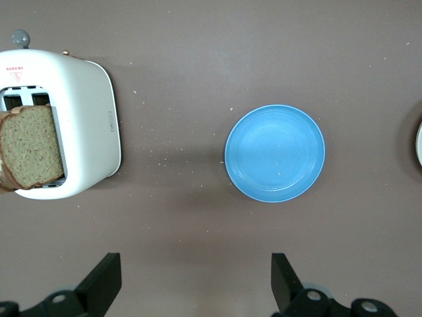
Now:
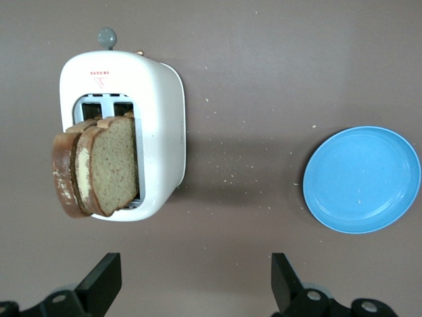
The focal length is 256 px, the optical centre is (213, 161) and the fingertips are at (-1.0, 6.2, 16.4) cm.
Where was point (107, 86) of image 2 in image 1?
[23, 80]
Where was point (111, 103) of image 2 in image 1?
[29, 94]
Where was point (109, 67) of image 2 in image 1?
[22, 63]
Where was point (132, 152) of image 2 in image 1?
[53, 137]
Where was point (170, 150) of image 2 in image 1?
[93, 135]
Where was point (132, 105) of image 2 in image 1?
[47, 95]
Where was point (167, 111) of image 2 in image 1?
[84, 100]
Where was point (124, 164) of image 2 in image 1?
[43, 146]
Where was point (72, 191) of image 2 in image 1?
out of view
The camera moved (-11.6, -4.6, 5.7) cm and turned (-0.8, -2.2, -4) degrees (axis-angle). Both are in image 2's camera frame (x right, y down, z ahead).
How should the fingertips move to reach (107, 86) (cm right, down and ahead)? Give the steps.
Match in image 1: (23, 80)
Lens distortion: small
Corrected for the turn = (23, 80) rotated by (0.8, 2.2, 4) degrees = (43, 66)
Parallax in x = 43 − 107 = -64 px
Pixels from centre = 43 − 213 = -170 px
Depth = (focal length × move right − pixels from centre × move ahead) ÷ parallax = (256 × (-11.6) − (-170) × 5.7) ÷ (-64) = (-2969.6 − (-969)) ÷ (-64) = -2000.6 ÷ (-64) = 31.3 cm
Right of the camera = (x − centre x) × depth ÷ focal length = (107 − 213) × 31.3 ÷ 256 = -13.0 cm
Down from the camera = (y − centre y) × depth ÷ focal length = (86 − 161) × 31.3 ÷ 256 = -9.2 cm
Offset = (right, down, depth) − fingertips = (-13.0, -9.2, 31.3) − (-1.0, 6.2, 16.4) = (-12.0, -15.4, 14.9) cm
Between the fingers? no
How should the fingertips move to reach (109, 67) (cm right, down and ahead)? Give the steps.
Match in image 1: (22, 63)
Lens distortion: small
Corrected for the turn = (22, 63) rotated by (0.8, 2.2, 4) degrees = (43, 49)
Parallax in x = 43 − 109 = -66 px
Pixels from centre = 43 − 213 = -170 px
Depth = (focal length × move right − pixels from centre × move ahead) ÷ parallax = (256 × (-11.6) − (-170) × 5.7) ÷ (-66) = (-2969.6 − (-969)) ÷ (-66) = -2000.6 ÷ (-66) = 30.3 cm
Right of the camera ≈ -12.4 cm
Down from the camera ≈ -11.3 cm
Offset = (right, down, depth) − fingertips = (-12.4, -11.3, 30.3) − (-1.0, 6.2, 16.4) = (-11.4, -17.5, 13.9) cm
Between the fingers? no
